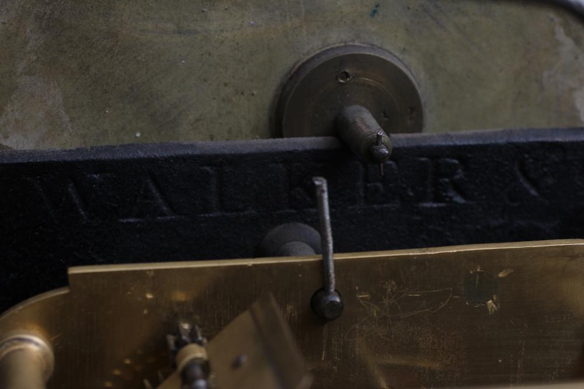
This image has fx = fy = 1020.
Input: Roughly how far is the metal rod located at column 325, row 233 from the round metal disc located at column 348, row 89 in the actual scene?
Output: 69 millimetres
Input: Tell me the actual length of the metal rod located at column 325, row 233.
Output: 20 millimetres
